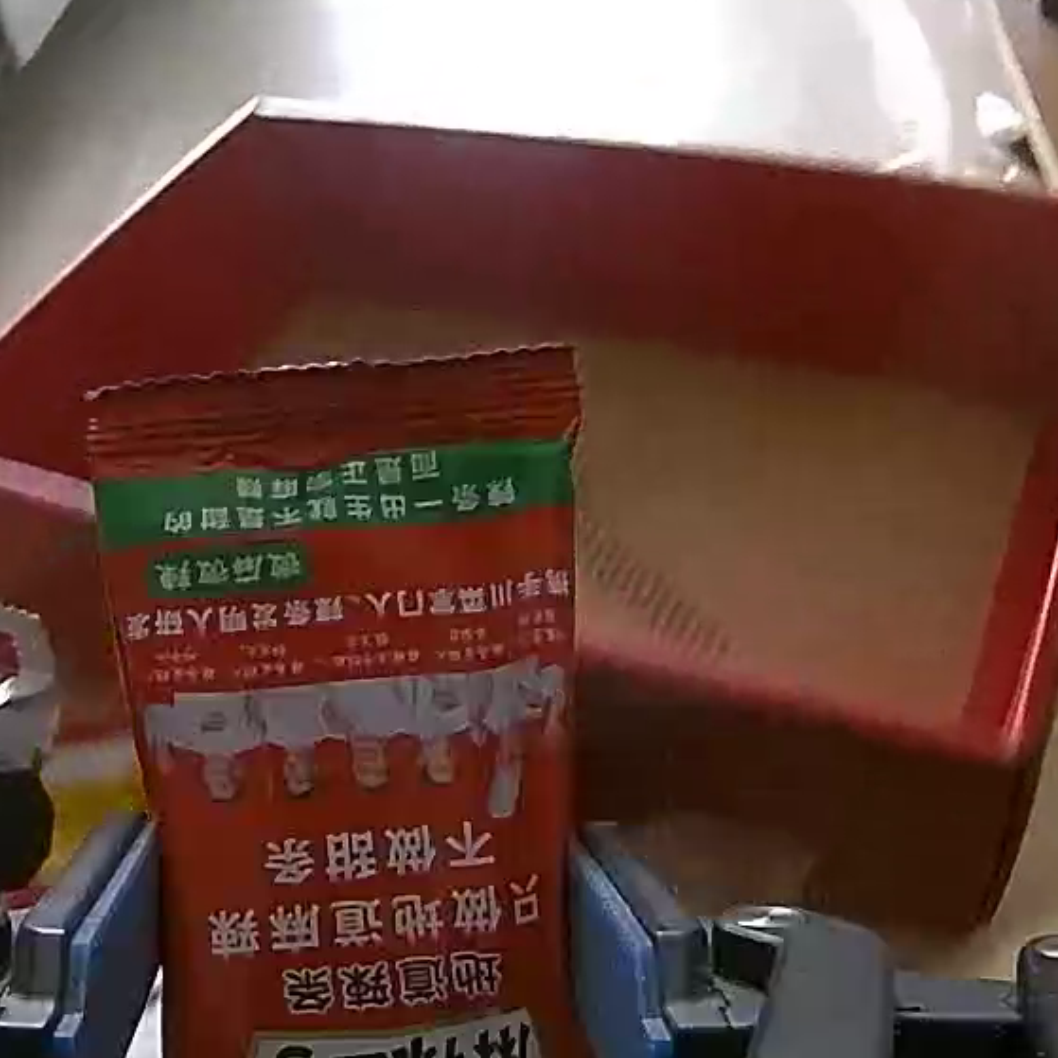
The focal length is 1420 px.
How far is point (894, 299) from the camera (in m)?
0.36
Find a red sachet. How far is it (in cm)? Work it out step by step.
Pixel: (354, 767)
Edge pixels: (157, 831), (569, 790)
Apparent size = √((569 - 157)² + (831 - 790)²) = 414 px
Real size ≈ 3.8 cm
Depth = focal length × real size / apparent size = 1420 × 3.8 / 414 = 13.0 cm
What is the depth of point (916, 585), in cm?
32.8
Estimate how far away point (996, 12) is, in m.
0.87
